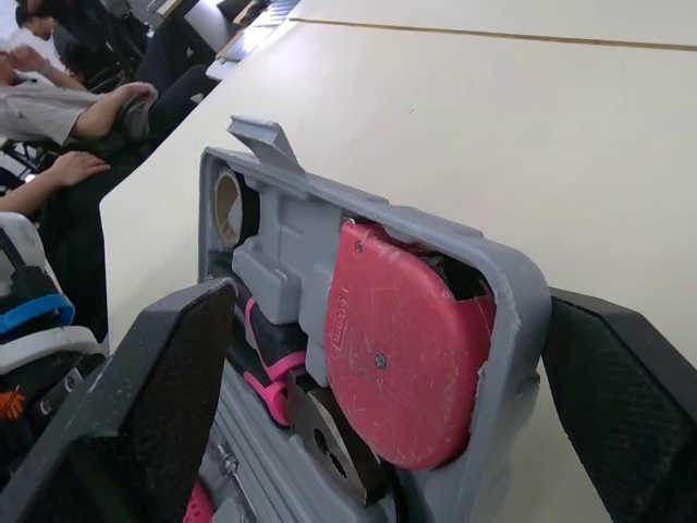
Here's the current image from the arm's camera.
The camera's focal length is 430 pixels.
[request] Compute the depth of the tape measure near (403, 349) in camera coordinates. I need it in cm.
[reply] About 9.8 cm from the camera.
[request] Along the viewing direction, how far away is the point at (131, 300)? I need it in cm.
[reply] The point at (131, 300) sits about 43.6 cm away.
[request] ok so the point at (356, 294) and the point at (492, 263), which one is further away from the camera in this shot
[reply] The point at (356, 294) is the more distant one.
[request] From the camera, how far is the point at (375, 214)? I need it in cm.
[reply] Around 10.8 cm.
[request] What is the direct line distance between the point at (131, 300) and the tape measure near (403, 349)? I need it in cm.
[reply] Approximately 41.2 cm.
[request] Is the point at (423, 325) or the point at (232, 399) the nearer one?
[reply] I'd say the point at (423, 325).
